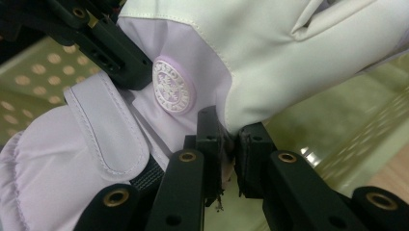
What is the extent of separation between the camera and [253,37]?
7.6cm

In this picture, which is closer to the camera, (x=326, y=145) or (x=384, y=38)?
(x=384, y=38)

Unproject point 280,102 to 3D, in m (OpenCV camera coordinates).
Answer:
(0.031, -0.005, 0.084)

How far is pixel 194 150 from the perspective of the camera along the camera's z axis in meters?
0.07

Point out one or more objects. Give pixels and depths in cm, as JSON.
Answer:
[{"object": "round lilac badge", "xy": [173, 85], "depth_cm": 8.9}, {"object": "glove", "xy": [270, 72], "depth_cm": 7.9}]

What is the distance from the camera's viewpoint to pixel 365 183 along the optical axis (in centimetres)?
14.9

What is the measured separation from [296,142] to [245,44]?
12.1 centimetres

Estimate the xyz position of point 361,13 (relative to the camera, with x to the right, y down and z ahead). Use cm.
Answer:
(4.6, -3.0, 6.1)

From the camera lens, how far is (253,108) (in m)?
0.09

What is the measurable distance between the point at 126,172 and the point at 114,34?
0.07 meters

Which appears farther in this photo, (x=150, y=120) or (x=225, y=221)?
(x=225, y=221)

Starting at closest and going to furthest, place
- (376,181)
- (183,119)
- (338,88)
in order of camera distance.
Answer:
(183,119)
(376,181)
(338,88)

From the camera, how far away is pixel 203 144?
0.241 ft

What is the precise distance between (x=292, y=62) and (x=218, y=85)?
1.15 inches

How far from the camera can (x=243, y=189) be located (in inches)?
3.27

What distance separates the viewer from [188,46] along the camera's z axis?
3.27 inches

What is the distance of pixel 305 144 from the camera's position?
6.65 inches

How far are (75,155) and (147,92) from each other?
4.3 cm
